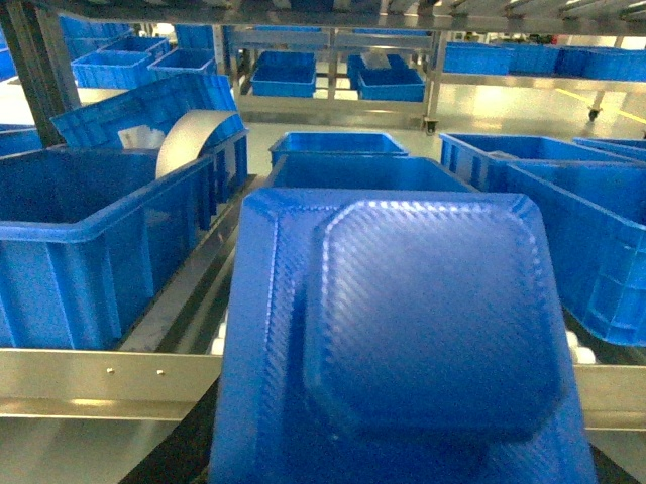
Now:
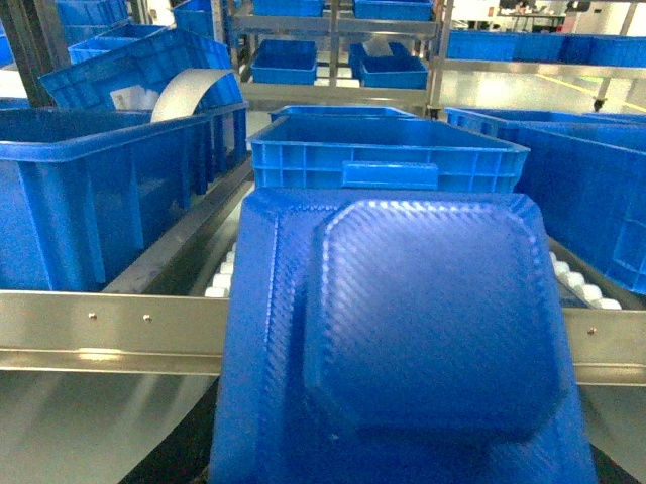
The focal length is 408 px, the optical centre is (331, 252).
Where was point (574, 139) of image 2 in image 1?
[556, 190]
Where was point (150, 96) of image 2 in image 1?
[156, 135]
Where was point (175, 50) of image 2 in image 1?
[179, 93]
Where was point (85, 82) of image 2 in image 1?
[94, 122]
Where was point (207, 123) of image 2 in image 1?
[210, 162]
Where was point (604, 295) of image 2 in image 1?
[580, 343]
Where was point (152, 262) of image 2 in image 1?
[163, 315]
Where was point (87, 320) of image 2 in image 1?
[106, 374]
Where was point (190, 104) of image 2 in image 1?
[194, 148]
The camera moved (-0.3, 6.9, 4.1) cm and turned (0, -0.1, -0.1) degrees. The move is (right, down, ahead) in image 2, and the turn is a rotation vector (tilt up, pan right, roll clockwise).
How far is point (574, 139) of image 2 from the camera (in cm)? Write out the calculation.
Same point in image 1: (556, 190)
Lens distortion: small
With the camera's turn undone = (556, 190) rotated by (0, 0.1, 0.1) degrees = (557, 190)
Parallax in y = 190 - 139 = 51 px
Pixels from centre = 190 - 252 = -62 px
Depth = (focal length * move down - pixels from centre * move ahead) / parallax = (408 * 6.9 - (-62) * 4.1) / 51 = (2815.2 - (-254.2)) / 51 = 3069.4 / 51 = 60.2 cm
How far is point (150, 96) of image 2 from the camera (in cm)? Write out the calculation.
Same point in image 1: (156, 135)
Lens distortion: small
With the camera's turn undone = (156, 135) rotated by (0, 0.1, 0.1) degrees = (157, 135)
Parallax in y = 135 - 96 = 39 px
Pixels from centre = 135 - 252 = -117 px
Depth = (focal length * move down - pixels from centre * move ahead) / parallax = (408 * 6.9 - (-117) * 4.1) / 39 = (2815.2 - (-479.7)) / 39 = 3294.9 / 39 = 84.5 cm
